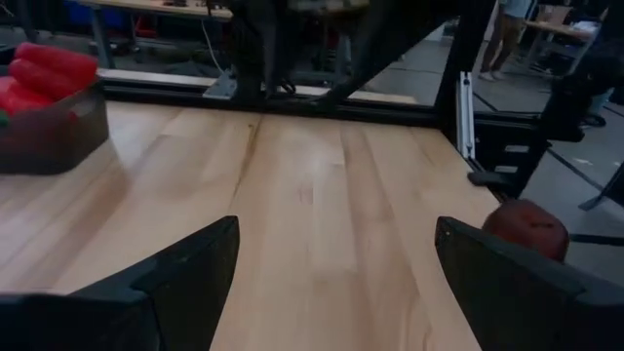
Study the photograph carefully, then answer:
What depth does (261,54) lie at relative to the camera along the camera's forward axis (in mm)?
513

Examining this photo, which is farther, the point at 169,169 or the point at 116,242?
the point at 169,169

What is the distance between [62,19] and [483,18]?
14.363 ft

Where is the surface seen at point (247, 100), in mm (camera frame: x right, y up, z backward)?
(-121, 140, -569)

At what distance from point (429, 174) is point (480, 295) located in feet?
1.260

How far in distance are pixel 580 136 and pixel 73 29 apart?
4.437 m

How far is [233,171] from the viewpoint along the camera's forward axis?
0.406 metres

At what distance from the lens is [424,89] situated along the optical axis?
9.438ft

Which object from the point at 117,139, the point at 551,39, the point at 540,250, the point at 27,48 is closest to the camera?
the point at 540,250

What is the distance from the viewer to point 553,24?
3.364 meters

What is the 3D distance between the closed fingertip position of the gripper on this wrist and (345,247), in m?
0.208

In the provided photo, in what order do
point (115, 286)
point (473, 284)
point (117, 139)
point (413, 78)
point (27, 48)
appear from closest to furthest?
1. point (115, 286)
2. point (473, 284)
3. point (27, 48)
4. point (117, 139)
5. point (413, 78)

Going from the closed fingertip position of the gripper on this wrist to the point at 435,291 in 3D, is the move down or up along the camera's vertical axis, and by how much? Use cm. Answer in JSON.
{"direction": "down", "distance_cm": 8.0}

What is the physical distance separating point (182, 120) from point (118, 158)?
0.139 m

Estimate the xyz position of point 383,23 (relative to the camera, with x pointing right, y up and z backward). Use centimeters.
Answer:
(4.7, 10.5, -21.4)

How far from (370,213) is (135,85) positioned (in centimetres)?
50.7

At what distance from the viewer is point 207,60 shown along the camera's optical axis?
299.3cm

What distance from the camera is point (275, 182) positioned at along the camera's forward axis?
0.394 m

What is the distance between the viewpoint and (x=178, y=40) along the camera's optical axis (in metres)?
2.961

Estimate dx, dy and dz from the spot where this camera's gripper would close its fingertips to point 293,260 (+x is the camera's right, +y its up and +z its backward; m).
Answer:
(-0.029, -0.056, -0.180)

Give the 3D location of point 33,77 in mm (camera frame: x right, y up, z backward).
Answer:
(-315, 113, -351)

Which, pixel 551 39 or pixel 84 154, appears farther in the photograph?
pixel 551 39

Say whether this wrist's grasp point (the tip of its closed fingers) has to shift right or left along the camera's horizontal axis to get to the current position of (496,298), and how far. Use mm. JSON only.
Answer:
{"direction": "right", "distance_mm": 35}

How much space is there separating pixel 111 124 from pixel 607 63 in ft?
2.621

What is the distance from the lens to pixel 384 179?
0.423 meters

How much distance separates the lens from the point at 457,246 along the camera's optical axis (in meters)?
0.094

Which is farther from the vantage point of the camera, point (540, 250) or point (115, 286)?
point (540, 250)
